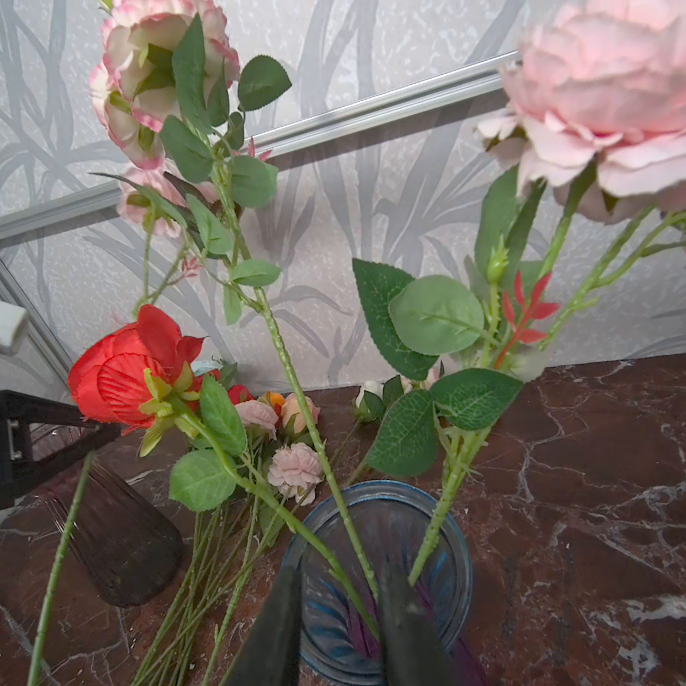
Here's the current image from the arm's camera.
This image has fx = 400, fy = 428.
Q1. gripper pushed 20 cm where it points... still short of the red rose @ column 104, row 380? Reply YES or NO.
A1. NO

Q2. Is the blue vase to the gripper's left or to its right?
A2. The blue vase is positioned to the gripper's right.

Q3. how far in front of the tool tip is the blue vase, along the approach
A3. The approach depth from the fingertips to the blue vase is about 11 cm.

Q4. How far do I shift left or right to line up with the red rose @ column 104, row 380?
A4. Lining my fingers up with the red rose @ column 104, row 380 takes a sideways move of 13 cm left.

